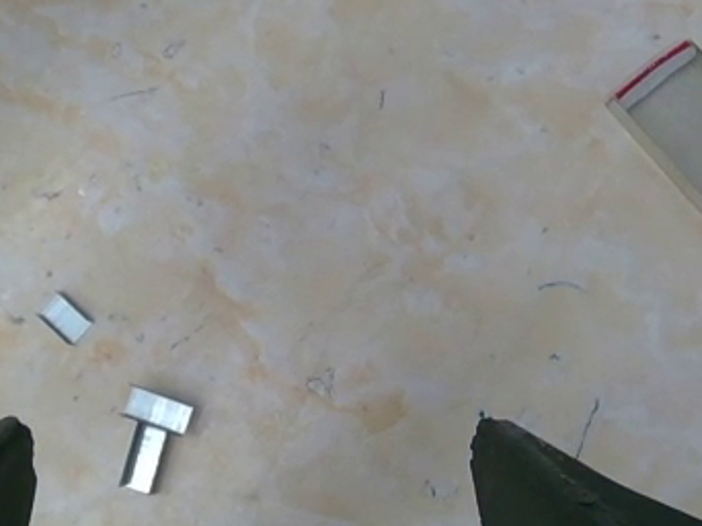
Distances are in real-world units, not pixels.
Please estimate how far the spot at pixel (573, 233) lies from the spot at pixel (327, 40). About 12.7 centimetres.
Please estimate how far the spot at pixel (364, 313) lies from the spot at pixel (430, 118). About 8.4 centimetres.
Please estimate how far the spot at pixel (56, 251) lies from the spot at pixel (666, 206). About 24.3 centimetres.
